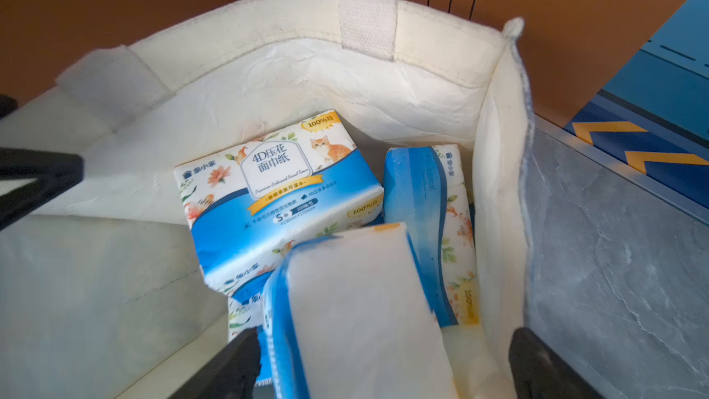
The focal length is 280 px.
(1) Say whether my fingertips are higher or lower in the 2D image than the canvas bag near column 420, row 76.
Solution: lower
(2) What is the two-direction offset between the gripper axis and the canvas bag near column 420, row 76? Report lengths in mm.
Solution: right 21 mm, up 67 mm
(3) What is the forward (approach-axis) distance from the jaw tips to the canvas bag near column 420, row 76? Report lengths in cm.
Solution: 13.3 cm
